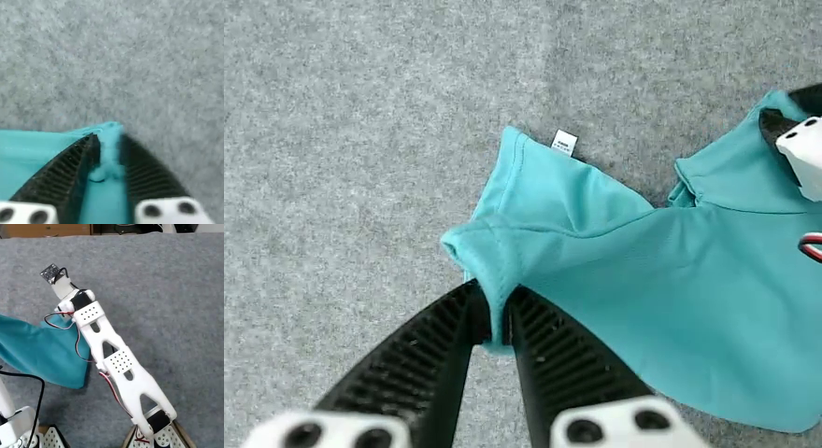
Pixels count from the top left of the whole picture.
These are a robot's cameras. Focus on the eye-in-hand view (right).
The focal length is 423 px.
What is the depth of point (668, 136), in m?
0.293
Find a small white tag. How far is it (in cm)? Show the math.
Location: (565, 142)
Edges: (553, 138), (574, 147)
Size in pixels = √((574 - 553)² + (147 - 138)²) = 23 px
Physical size ≈ 1.6 cm
Distance from the camera = focal length · physical size / size in pixels = 423 · 1.6 / 23 = 29.4 cm
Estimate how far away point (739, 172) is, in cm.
26.3
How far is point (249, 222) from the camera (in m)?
0.365
